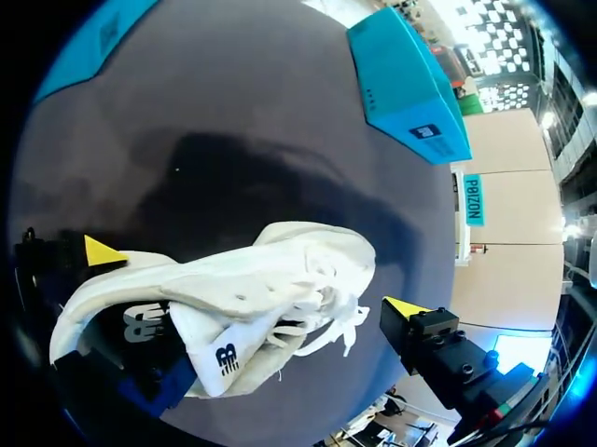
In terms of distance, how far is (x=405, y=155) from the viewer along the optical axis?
14.87 inches

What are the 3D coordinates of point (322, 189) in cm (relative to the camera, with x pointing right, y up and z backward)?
(1.2, 4.7, -23.3)

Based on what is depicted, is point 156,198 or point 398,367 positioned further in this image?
point 398,367

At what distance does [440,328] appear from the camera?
0.209 feet

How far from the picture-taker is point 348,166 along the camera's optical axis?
26.1cm

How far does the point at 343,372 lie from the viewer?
0.861 feet

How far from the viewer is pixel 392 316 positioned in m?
0.093

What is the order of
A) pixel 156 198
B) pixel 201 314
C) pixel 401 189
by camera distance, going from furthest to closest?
pixel 401 189 → pixel 156 198 → pixel 201 314

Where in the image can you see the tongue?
[219, 349]

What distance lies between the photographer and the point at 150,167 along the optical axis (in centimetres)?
12.0

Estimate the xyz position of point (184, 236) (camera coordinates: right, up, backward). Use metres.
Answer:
(-0.109, -0.006, -0.142)

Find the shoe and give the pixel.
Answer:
[243, 290]

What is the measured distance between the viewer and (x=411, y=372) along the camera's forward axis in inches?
2.51

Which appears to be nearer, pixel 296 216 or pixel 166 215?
pixel 166 215

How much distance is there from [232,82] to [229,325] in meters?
0.225

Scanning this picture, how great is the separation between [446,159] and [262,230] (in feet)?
1.764

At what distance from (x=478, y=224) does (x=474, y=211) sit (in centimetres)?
10.7

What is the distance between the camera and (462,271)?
1500 mm

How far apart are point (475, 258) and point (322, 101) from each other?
200.9 cm
